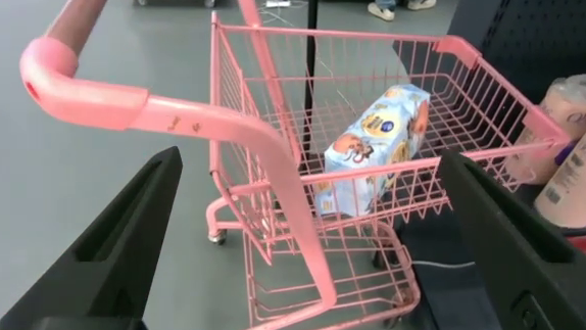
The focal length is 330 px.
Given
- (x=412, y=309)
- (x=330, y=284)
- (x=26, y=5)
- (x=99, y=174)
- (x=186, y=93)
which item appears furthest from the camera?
(x=26, y=5)

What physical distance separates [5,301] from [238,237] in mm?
689

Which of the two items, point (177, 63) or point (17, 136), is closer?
point (17, 136)

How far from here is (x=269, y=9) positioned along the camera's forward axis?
93.43 inches

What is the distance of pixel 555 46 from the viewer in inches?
25.59

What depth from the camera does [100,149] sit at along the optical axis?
4.465ft

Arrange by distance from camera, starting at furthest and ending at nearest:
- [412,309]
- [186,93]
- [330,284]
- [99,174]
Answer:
1. [186,93]
2. [99,174]
3. [412,309]
4. [330,284]

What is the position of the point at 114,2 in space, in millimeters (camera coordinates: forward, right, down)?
(2228, -1179, -1071)

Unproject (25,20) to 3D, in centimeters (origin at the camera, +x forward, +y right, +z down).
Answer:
(198.8, -158.9, -85.3)

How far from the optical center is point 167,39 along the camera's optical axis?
6.506ft

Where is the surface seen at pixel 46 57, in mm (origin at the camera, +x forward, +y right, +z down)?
(233, -172, -75)

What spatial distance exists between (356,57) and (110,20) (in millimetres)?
1513

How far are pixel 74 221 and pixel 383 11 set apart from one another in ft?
6.942

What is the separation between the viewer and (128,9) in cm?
217.0

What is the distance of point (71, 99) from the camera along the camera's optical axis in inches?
8.73

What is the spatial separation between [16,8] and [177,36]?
1.049 meters

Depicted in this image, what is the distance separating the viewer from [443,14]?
7.835 ft

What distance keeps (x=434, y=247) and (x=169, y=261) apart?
0.797 m

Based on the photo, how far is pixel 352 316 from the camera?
0.925m

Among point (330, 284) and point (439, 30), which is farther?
point (439, 30)

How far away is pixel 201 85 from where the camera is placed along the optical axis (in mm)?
1720

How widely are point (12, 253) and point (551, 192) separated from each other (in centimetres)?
142.9

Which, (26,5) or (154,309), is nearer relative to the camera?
(154,309)
